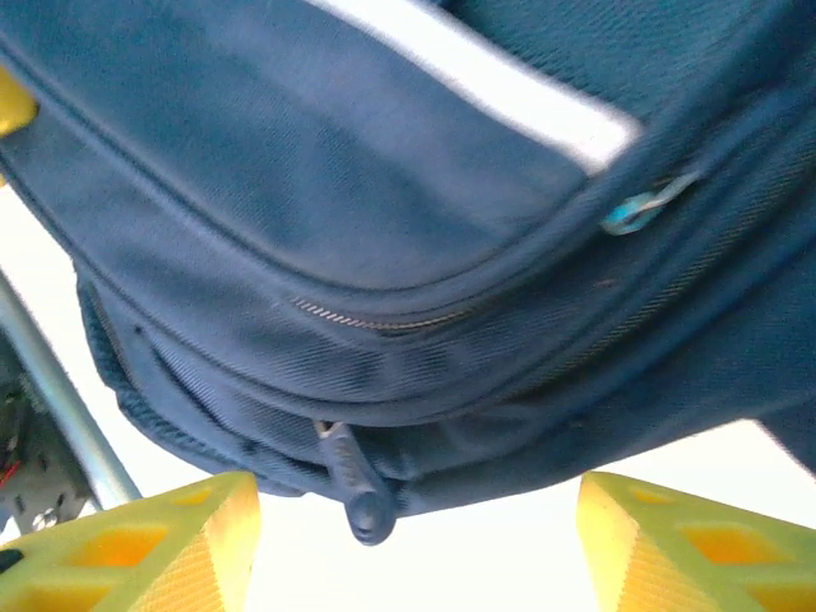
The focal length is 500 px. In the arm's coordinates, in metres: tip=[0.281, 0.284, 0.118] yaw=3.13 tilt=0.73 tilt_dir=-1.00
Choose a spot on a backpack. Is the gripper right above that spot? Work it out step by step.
Backpack: at (415, 255)
Where the gripper would land: (479, 461)
Offset right in the picture ≈ -0.001 m
Offset up in the picture ≈ 0.046 m
Picture right, in the arm's axes = (cos(yaw), sin(yaw)) = (cos(3.13), sin(3.13)) = (-1.000, 0.012)
Picture up, in the arm's axes = (-sin(yaw), cos(yaw)) = (-0.012, -1.000)
Move = offset right · picture right + offset up · picture up = -0.001 · (-1.000, 0.012) + 0.046 · (-0.012, -1.000) = (0.000, -0.046) m
Goal = tip + move = (0.281, 0.284) + (0.000, -0.046) = (0.281, 0.238) m
Distance to move = √(0.000² + (-0.046)²) = 0.046 m
Lined up (within 0.02 m)? 0.046 ≥ 0.02, so no
